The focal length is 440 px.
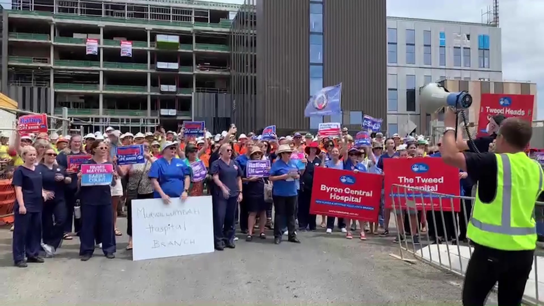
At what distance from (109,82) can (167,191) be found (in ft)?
158

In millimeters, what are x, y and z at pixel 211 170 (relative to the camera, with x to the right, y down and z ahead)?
(-1061, 304, 7641)

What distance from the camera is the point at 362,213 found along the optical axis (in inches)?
337

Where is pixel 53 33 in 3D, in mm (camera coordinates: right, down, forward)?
(-23759, -12933, 47500)

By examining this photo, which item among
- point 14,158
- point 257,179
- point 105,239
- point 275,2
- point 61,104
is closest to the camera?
point 105,239

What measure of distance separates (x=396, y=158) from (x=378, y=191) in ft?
2.55

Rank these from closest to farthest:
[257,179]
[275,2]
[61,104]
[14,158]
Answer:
1. [257,179]
2. [14,158]
3. [275,2]
4. [61,104]

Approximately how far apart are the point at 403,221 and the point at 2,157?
32.7 ft

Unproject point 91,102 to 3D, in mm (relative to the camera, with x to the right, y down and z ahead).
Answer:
(-20697, -5721, 50062)

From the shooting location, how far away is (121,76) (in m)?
50.9

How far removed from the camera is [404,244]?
800 cm

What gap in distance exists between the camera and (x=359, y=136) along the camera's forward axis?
10.8m

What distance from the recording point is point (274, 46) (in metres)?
37.8

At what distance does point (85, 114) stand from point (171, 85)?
32.6 ft

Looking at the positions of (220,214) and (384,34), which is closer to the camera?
(220,214)

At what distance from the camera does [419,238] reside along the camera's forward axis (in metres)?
6.61

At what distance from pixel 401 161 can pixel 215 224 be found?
11.7 ft

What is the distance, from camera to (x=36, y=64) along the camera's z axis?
4669cm

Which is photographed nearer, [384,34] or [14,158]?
[14,158]

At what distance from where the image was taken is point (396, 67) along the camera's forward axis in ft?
168

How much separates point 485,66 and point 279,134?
30739 millimetres

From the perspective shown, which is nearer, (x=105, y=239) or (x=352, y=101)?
(x=105, y=239)

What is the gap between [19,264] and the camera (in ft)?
20.6
